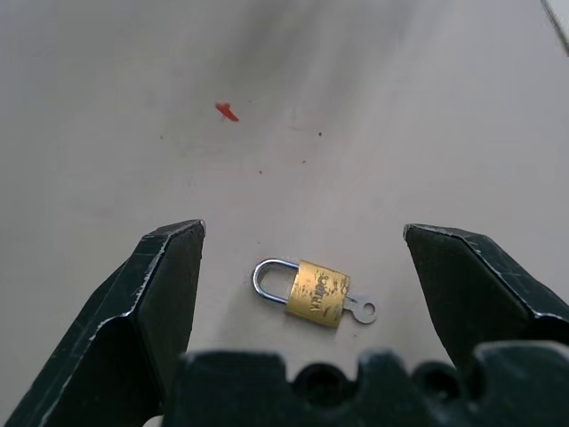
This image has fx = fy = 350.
### I need the actual distance from the brass padlock at pixel (313, 291) to the point at (368, 159), not the on-screen one. [centimeters] Answer in a sentence.
From the brass padlock at pixel (313, 291) to the point at (368, 159) it is 7.7 centimetres.

### Checking: how far is the point at (368, 159) from my camera right now (centimeters)? Answer in a sentence.
The point at (368, 159) appears at a camera distance of 18.2 centimetres.

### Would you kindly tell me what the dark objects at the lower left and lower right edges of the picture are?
They appear to be the jaws of the gripper.

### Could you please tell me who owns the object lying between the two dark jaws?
Sorry, the photo can't tell me that.

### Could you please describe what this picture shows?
A small brass padlock with a key in it lies on a pale, slightly marked surface, between the two dark jaws of a gripper.

### Find the distance between the brass padlock at pixel (313, 291) and the camera. [centimeters] Answer in a sentence.
Judging by eye, the brass padlock at pixel (313, 291) is 14.6 centimetres from the camera.

### i need the depth for the point at (289, 226)
[centimeters] Answer in a sentence.
Measured from the camera, the point at (289, 226) is 16.3 centimetres away.

